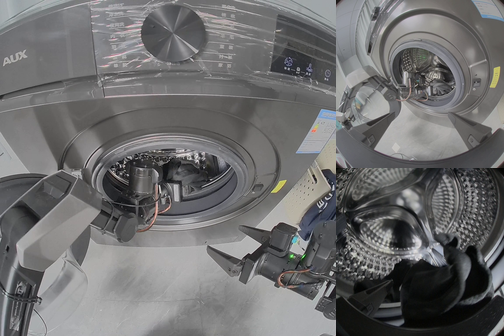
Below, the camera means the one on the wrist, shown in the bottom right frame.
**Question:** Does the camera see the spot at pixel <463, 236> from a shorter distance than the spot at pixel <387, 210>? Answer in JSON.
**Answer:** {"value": false}

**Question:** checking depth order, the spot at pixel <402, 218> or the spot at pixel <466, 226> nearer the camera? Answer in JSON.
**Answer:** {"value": "spot at pixel <402, 218>"}

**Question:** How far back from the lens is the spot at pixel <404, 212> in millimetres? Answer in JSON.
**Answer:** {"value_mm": 157}

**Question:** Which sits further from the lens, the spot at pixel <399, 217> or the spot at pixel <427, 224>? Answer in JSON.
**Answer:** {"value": "spot at pixel <427, 224>"}

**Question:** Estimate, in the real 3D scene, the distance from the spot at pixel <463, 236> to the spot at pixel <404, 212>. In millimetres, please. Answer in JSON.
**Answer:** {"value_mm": 277}

